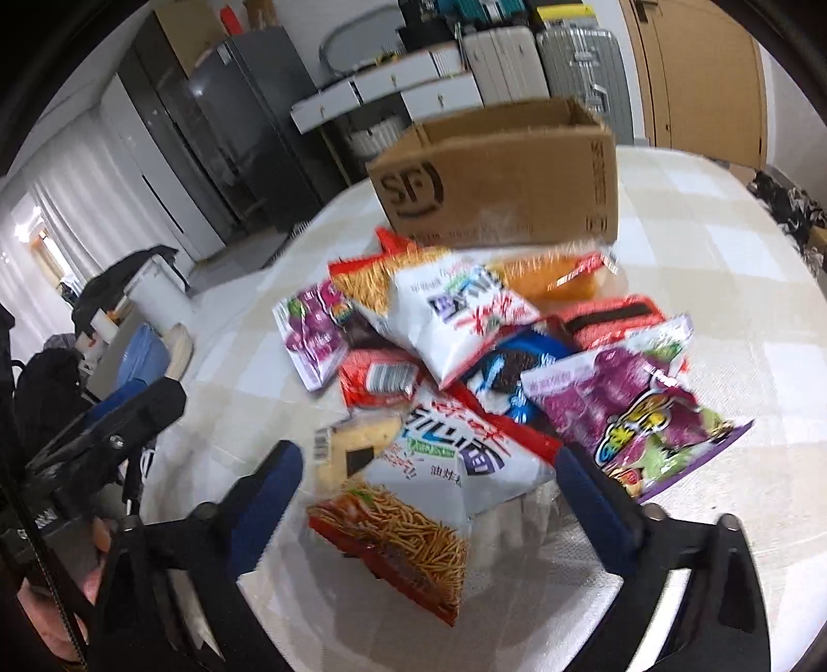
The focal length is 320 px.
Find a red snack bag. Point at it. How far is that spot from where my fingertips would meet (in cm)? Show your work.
Where the fingertips would meet: pixel (430, 445), depth ≈ 12.9 cm
Red snack bag: pixel (377, 379), depth ≈ 19.0 cm
Forward = object depth − fingertip depth = 19.0 − 12.9 = 6.1 cm
Right of the fingertips ≈ -3.1 cm
Down from the fingertips ≈ -2.3 cm
Straight-line distance = √(forward² + right² + down²) = √(6.1² + (-3.1)² + (-2.3)²) = 7.2 cm
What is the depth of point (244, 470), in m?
0.211
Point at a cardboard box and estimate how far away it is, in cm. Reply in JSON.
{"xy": [515, 173], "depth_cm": 20.4}
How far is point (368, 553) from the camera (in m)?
0.104
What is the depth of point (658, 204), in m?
0.239
